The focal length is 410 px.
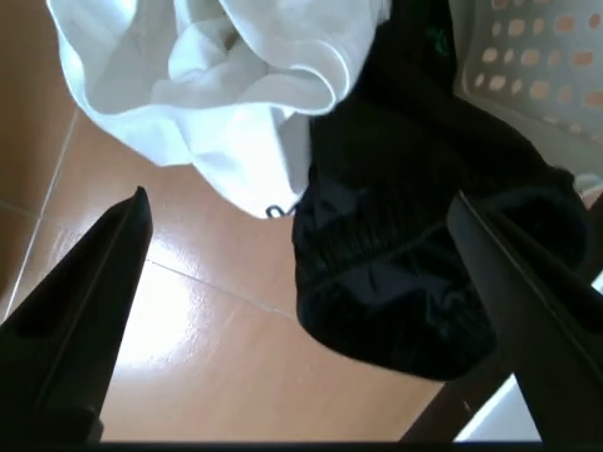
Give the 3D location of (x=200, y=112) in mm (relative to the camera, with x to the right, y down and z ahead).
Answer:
(-65, -73, 260)

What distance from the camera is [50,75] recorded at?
0.544 m

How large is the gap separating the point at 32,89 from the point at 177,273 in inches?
13.68

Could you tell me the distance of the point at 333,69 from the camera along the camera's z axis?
249mm

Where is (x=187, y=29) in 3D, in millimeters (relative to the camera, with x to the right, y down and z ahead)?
(-73, -126, 258)

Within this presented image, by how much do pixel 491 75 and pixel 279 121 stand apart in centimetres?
39.0

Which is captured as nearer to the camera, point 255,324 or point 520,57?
point 520,57

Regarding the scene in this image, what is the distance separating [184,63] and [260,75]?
0.052 meters

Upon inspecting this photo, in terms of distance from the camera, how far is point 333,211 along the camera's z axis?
0.291 metres

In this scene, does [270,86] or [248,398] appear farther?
[248,398]

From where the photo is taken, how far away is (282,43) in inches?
9.90

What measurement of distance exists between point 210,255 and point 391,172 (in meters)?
0.457

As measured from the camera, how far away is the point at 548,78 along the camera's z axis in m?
0.462

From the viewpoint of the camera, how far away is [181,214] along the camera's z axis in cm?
64.5

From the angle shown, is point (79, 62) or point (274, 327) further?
point (274, 327)

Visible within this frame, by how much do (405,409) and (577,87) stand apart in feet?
2.323

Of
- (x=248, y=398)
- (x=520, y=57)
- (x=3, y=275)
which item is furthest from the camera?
(x=248, y=398)

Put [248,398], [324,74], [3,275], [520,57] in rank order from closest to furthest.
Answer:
[324,74] < [520,57] < [3,275] < [248,398]

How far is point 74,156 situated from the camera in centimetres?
58.9

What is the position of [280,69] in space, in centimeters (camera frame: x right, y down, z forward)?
(-1.3, -9.7, 25.5)

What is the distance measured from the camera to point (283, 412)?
82.7 cm

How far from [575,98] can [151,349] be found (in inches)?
28.09

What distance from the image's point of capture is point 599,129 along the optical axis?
399 millimetres
